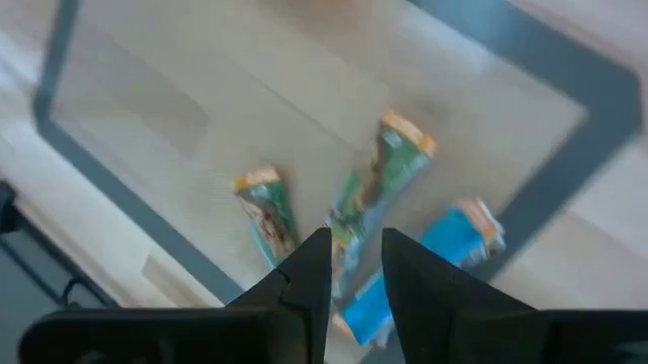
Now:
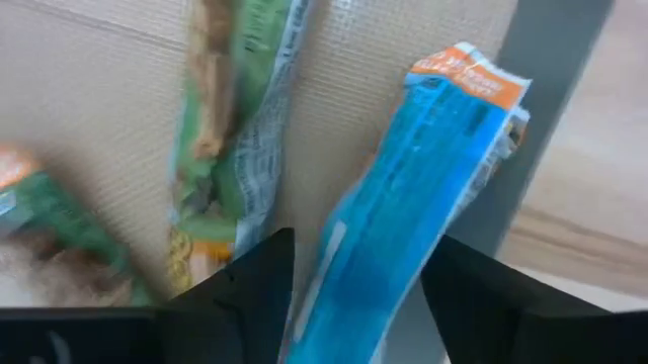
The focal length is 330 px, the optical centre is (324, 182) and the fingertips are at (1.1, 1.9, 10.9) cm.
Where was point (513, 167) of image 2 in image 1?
[488, 266]
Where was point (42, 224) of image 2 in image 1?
[271, 204]
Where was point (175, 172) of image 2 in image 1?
[337, 206]
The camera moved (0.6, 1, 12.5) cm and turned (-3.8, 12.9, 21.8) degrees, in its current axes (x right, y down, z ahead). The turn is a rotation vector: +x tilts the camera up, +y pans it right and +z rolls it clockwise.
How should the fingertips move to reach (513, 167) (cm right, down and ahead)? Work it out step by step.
Match in image 1: (488, 266)
Lens distortion: small
With the camera's turn undone = (488, 266) rotated by (3.8, -12.9, -21.8) degrees = (417, 190)
Disparity in x = 417 - 513 = -96 px
Pixels from centre = 417 - 324 = 93 px
Depth = (focal length × move right - pixels from centre × move ahead) / disparity = (330 × 0.6 - 93 × 12.5) / (-96) = (198 - 1162.5) / (-96) = -964.5 / (-96) = 10.0 cm
Right of the camera = (x - centre x) × depth / focal length = (513 - 324) × 10.0 / 330 = 5.7 cm
Down from the camera = (y - centre y) × depth / focal length = (167 - 182) × 10.0 / 330 = -0.5 cm
From the fingertips = (right, down, depth) - fingertips = (5.7, -0.5, 10.0) - (1.1, 1.9, 10.9) = (4.6, -2.4, -0.9) cm
Between the fingers? no
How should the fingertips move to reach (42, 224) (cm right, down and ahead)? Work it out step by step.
Match in image 1: (271, 204)
Lens distortion: small
With the camera's turn undone = (271, 204) rotated by (3.8, -12.9, -21.8) degrees = (202, 217)
Disparity in x = 202 - 42 = 160 px
Pixels from centre = 202 - 324 = -122 px
Depth = (focal length × move right - pixels from centre × move ahead) / disparity = (330 × 0.6 - (-122) × 12.5) / 160 = (198 - (-1525)) / 160 = 1723 / 160 = 10.8 cm
Right of the camera ≈ -9.4 cm
Down from the camera ≈ 1.4 cm
From the fingertips = (right, down, depth) - fingertips = (-9.4, 1.4, 10.8) - (1.1, 1.9, 10.9) = (-10.5, -0.5, -0.1) cm
Between the fingers? no
